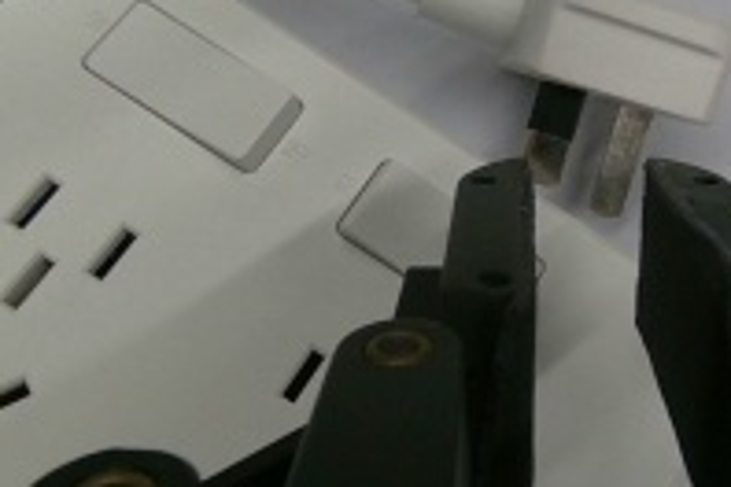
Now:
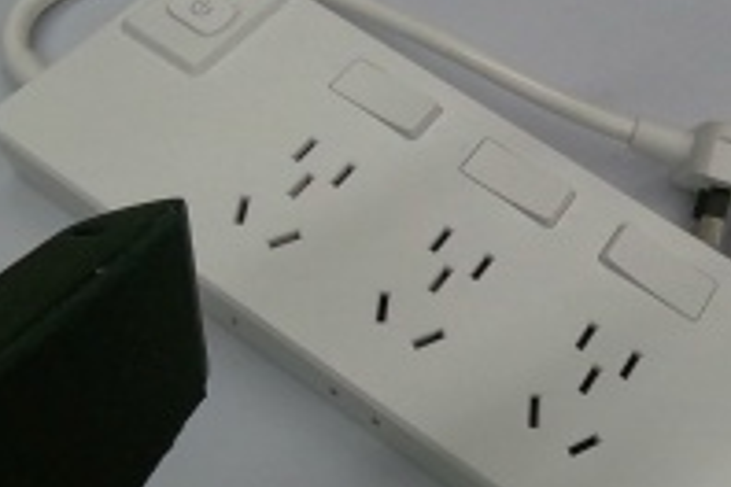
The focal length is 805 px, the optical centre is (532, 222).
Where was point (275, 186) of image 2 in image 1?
out of view
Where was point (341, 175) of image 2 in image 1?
out of view
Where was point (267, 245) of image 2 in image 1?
out of view
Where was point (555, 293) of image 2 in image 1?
[252, 297]
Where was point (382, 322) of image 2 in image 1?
out of view
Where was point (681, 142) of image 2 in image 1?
[505, 3]
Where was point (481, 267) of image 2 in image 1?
[111, 254]
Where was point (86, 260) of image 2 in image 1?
on the gripper
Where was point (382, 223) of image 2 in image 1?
out of view
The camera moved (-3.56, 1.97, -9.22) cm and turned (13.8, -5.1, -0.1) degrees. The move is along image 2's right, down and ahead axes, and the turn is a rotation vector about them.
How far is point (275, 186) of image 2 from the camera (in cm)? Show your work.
In image 1: out of view, so can't triangulate
Estimated depth: about 20.6 cm
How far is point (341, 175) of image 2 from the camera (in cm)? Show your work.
In image 1: out of view, so can't triangulate
Estimated depth: about 21.0 cm
